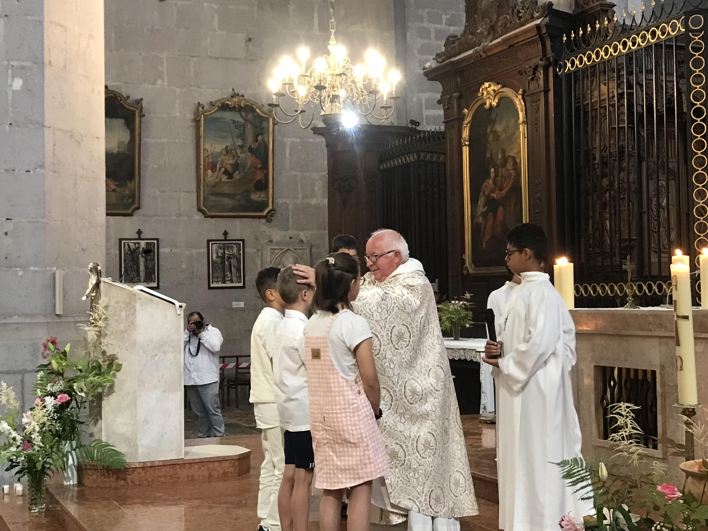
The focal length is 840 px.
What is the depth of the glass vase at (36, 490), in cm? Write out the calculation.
Edge pixels: (36, 469), (36, 512)
True size ≈ 28.5 cm
Size in pixels = 512 - 469 = 43 px
Depth = focal length * true size / size in pixels = 840 * 28.5 / 43 = 556.7 cm
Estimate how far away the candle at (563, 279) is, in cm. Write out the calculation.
Edge pixels: (565, 257), (567, 307)
True size ≈ 28.9 cm
Size in pixels = sqrt((567 - 565)^2 + (307 - 257)^2) = 50 px
Depth = focal length * true size / size in pixels = 840 * 28.9 / 50 = 485.5 cm
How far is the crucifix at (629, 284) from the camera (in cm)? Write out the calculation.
Edge pixels: (629, 255), (629, 308)
True size ≈ 37.7 cm
Size in pixels = 308 - 255 = 53 px
Depth = focal length * true size / size in pixels = 840 * 37.7 / 53 = 597.5 cm
